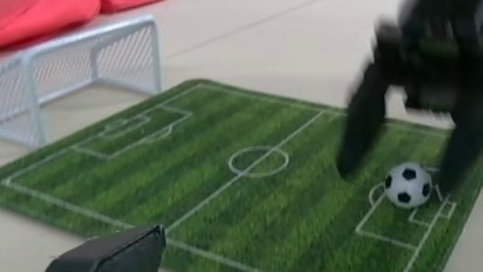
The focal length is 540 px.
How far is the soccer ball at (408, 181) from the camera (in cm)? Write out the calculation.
True span ≈ 2.3 cm
Edge pixels: (408, 162), (408, 208)
Apparent span = 208 - 162 = 46 px
Depth = focal length × true span / apparent span = 540 × 2.3 / 46 = 27.0 cm
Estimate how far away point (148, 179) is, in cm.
28.4
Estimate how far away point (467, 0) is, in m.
0.242
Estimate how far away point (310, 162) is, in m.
0.300
